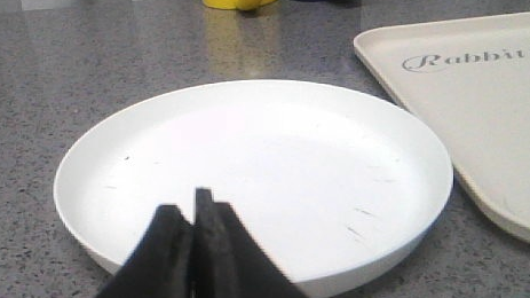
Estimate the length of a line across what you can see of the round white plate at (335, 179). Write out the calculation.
True size ≈ 17.9 cm
Edges: (63, 158), (443, 207)
Size in pixels = √((443 − 63)² + (207 − 158)²) = 383 px
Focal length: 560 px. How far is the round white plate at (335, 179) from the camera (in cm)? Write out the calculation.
Distance from the camera = focal length × true size ÷ size in pixels = 560 × 17.9 ÷ 383 = 26.2 cm
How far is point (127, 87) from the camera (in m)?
0.426
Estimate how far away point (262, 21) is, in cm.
54.5
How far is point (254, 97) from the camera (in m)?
0.356
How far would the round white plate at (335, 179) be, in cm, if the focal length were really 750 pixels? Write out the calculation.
Distance from the camera = focal length × true size ÷ size in pixels = 750 × 17.9 ÷ 383 = 35.1 cm
